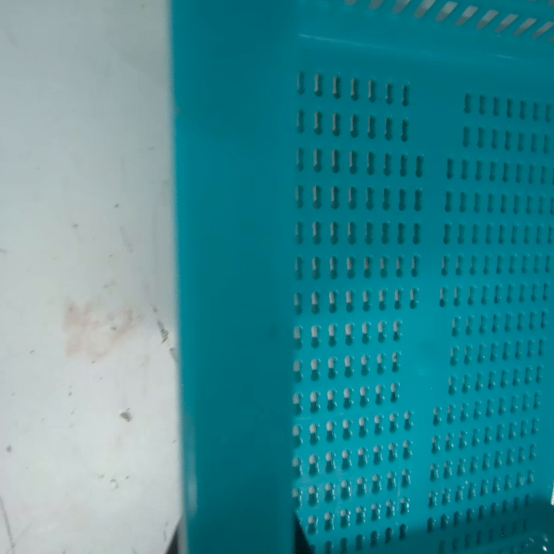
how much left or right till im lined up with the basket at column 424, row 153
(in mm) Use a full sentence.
Relative to the jaws, the side-to-side position of the basket is 90 mm right.
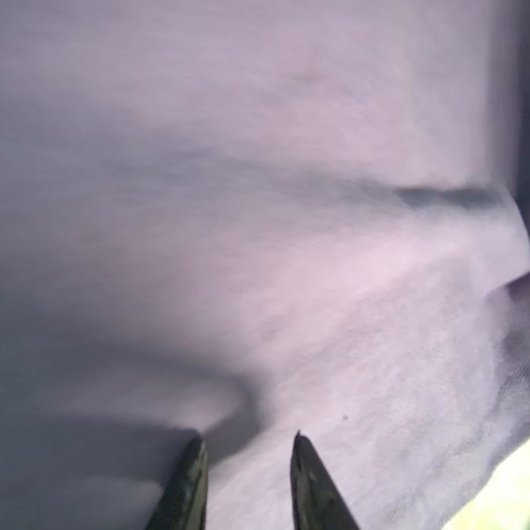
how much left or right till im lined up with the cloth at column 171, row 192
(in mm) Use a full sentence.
Relative to the jaws, the side-to-side position of the cloth at column 171, row 192 is 17 mm left.
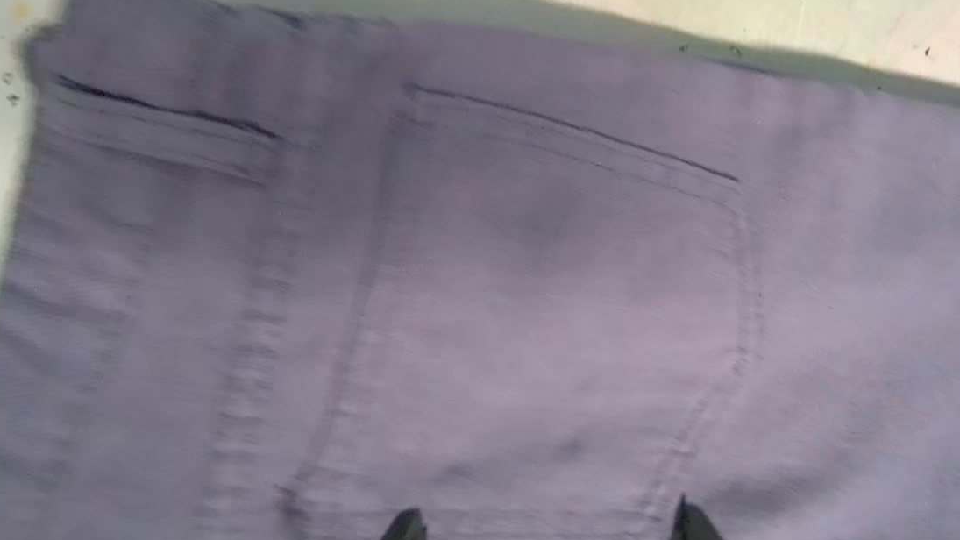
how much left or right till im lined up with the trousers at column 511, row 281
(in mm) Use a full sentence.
Relative to the jaws, the side-to-side position of the trousers is 9 mm left.
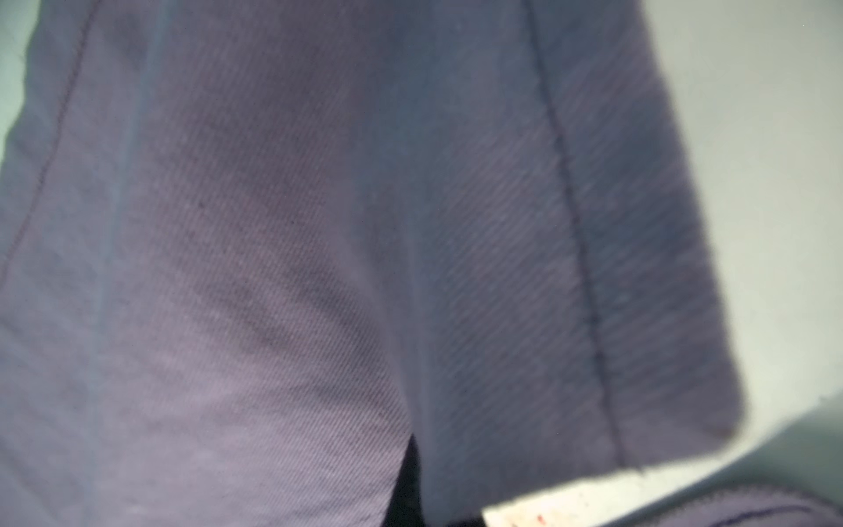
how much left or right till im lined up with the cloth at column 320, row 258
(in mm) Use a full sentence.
Relative to the jaws, the side-to-side position of the cloth at column 320, row 258 is 30 mm left.
